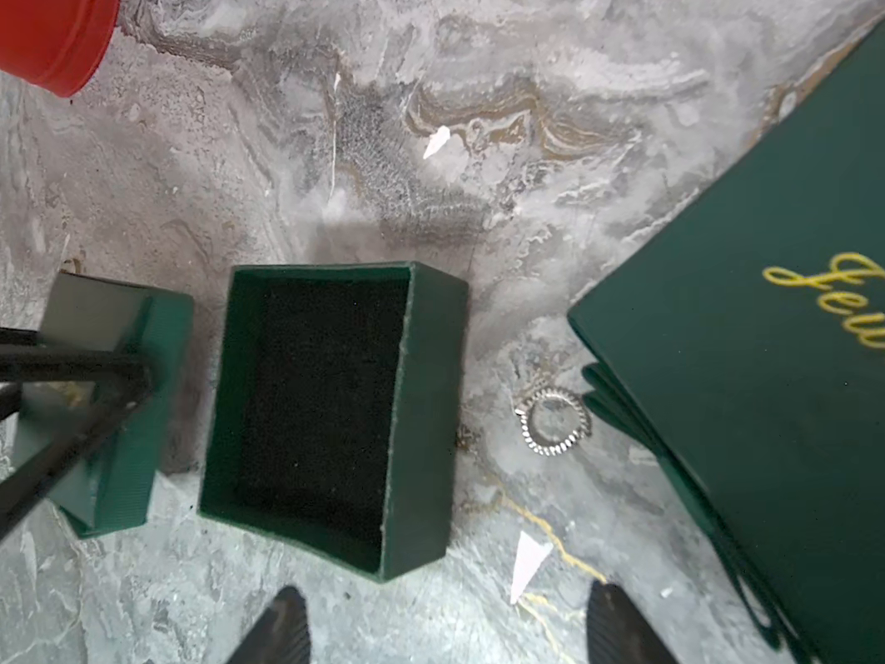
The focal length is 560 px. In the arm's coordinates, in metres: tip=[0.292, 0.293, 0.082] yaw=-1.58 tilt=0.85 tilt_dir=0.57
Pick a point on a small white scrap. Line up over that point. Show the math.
Small white scrap: at (533, 551)
Spot straight below the gripper: (591, 550)
Gap right in the picture ≈ -0.018 m
Gap up in the picture ≈ -0.001 m
Picture right, in the arm's axes = (cos(yaw), sin(yaw)) = (cos(-1.58), sin(-1.58)) = (-0.009, -1.000)
Picture up, in the arm's axes = (-sin(yaw), cos(yaw)) = (1.000, -0.009)
Move = gap right × picture right + gap up × picture up = -0.018 × (-0.009, -1.000) + (-0.001) × (1.000, -0.009) = (-0.001, 0.018) m
Goal = tip + move = (0.292, 0.293) + (-0.001, 0.018) = (0.291, 0.311) m
Distance to move = √((-0.001)² + 0.018²) = 0.018 m
Lined up already (within 0.02 m)? 0.018 < 0.02, so yes
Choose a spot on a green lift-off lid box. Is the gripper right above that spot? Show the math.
Green lift-off lid box: at (333, 436)
Spot straight below the gripper: (591, 550)
Gap right in the picture ≈ -0.083 m
Gap up in the picture ≈ 0.028 m
Picture right, in the arm's axes = (cos(yaw), sin(yaw)) = (cos(-1.58), sin(-1.58)) = (-0.009, -1.000)
Picture up, in the arm's axes = (-sin(yaw), cos(yaw)) = (1.000, -0.009)
Move = gap right × picture right + gap up × picture up = -0.083 × (-0.009, -1.000) + 0.028 × (1.000, -0.009) = (0.029, 0.083) m
Goal = tip + move = (0.292, 0.293) + (0.029, 0.083) = (0.321, 0.376) m
Distance to move = √(0.029² + 0.083²) = 0.088 m
Lined up (within 0.02 m)? 0.088 ≥ 0.02, so no
